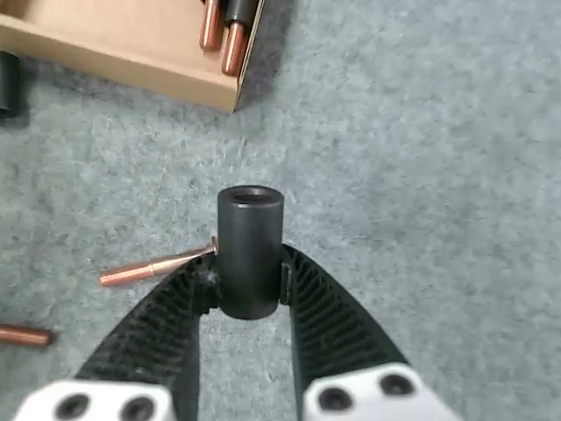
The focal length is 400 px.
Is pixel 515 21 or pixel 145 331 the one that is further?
pixel 515 21

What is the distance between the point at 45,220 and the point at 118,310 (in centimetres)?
6.8

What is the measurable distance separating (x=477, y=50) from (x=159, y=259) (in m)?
0.255

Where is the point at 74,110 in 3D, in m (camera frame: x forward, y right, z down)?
(0.242, -0.121, -0.056)

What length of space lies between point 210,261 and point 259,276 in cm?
1.8

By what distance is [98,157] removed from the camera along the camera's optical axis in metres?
0.241

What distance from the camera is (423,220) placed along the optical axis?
262 mm

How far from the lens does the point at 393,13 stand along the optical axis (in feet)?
0.898

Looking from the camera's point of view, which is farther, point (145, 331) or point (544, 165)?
point (544, 165)

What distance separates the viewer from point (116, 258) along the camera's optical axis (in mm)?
235

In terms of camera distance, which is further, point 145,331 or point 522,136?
point 522,136

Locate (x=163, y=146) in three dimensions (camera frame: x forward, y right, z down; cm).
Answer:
(24.7, -6.9, -3.5)

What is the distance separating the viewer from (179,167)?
24.6 centimetres

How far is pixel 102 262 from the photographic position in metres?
0.234

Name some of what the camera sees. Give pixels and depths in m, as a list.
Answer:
- smooth black sleeve (249, 241): 0.113 m

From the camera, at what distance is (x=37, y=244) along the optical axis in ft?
0.755

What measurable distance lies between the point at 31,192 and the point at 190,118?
10.2 centimetres

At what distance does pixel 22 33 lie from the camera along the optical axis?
8.33 inches
